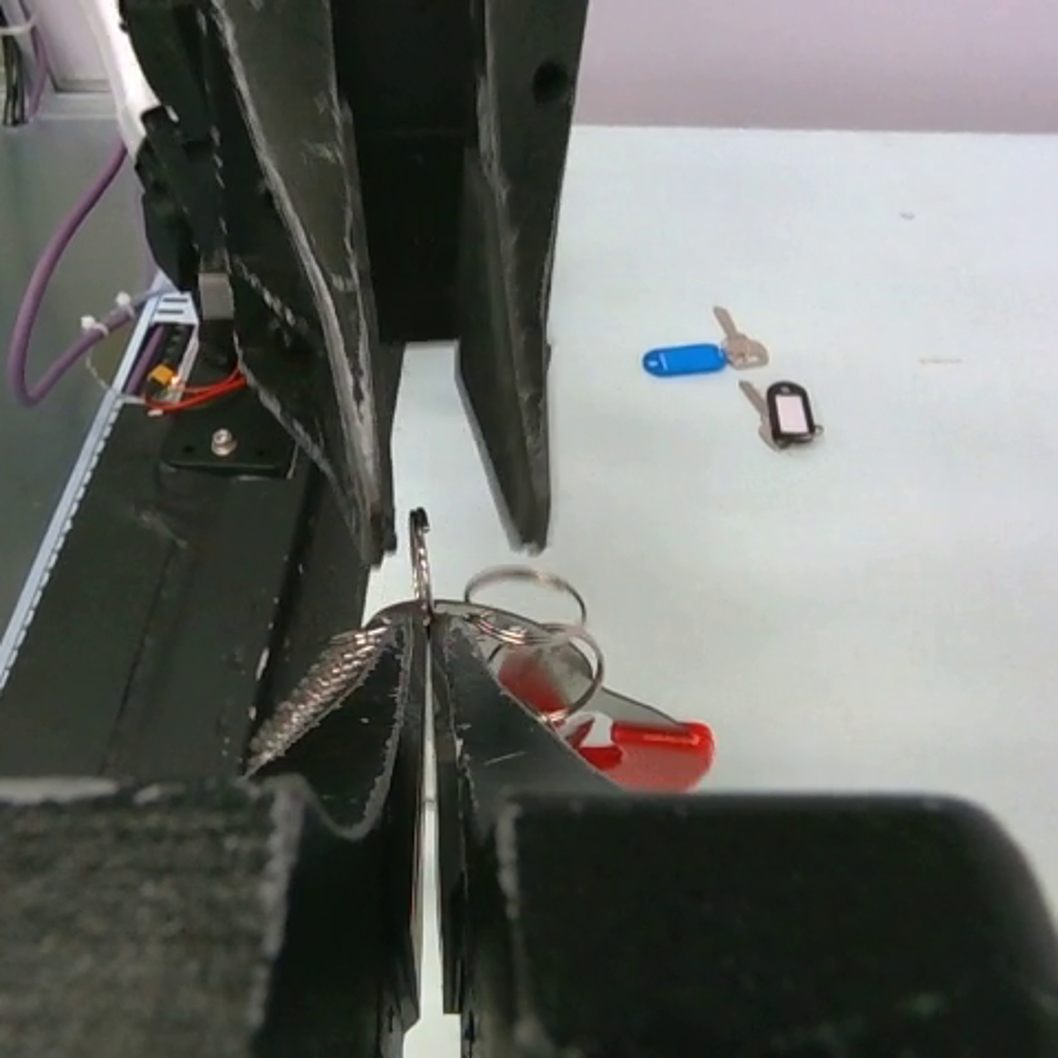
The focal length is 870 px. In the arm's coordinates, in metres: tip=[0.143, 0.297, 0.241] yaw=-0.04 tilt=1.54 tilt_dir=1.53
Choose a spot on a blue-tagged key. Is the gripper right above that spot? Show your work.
Blue-tagged key: at (704, 358)
Where the gripper would land: (443, 933)
Error right in the image ≈ 0.151 m
Error up in the image ≈ 0.303 m
Image right, in the arm's axes = (cos(yaw), sin(yaw)) = (cos(-0.04), sin(-0.04)) = (0.999, -0.040)
Image up, in the arm's axes = (-sin(yaw), cos(yaw)) = (0.040, 0.999)
Move = error right * image right + error up * image up = 0.151 * (0.999, -0.040) + 0.303 * (0.040, 0.999) = (0.163, 0.297) m
New position = tip + move = (0.143, 0.297) + (0.163, 0.297) = (0.306, 0.594) m
Distance to move = sqrt(0.163^2 + 0.297^2) = 0.339 m
Lined up (within 0.02 m)? 0.339 >= 0.02, so no
